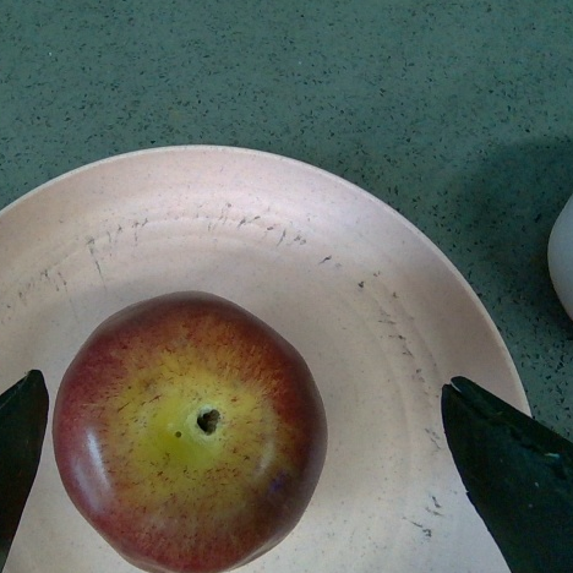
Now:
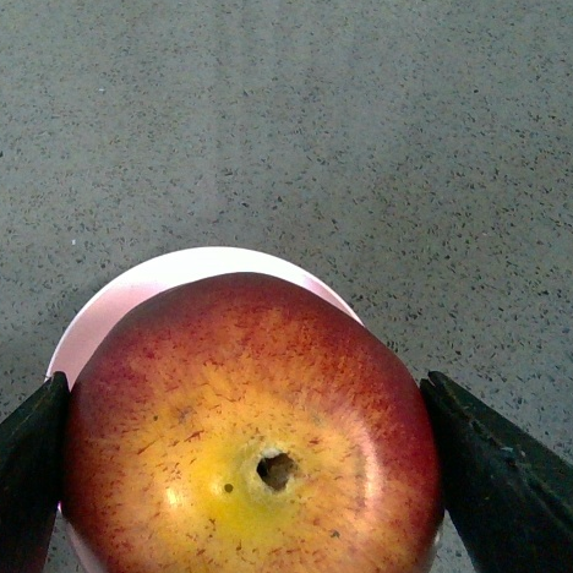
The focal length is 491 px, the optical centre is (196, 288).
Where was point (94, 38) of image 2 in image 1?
out of view
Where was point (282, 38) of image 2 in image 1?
out of view
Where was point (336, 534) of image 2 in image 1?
moved
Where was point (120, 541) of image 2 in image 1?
moved
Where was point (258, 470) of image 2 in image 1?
moved
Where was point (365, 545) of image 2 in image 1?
moved
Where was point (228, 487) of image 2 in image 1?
moved
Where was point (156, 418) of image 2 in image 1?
moved
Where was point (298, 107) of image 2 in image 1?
out of view
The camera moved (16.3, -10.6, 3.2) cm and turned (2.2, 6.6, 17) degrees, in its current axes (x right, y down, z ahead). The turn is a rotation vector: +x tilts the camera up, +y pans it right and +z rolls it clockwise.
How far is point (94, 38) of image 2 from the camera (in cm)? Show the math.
In image 1: out of view, so can't triangulate
Depth ≈ 33.6 cm
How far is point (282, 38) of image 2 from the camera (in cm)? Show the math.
In image 1: out of view, so can't triangulate
Depth ≈ 32.3 cm
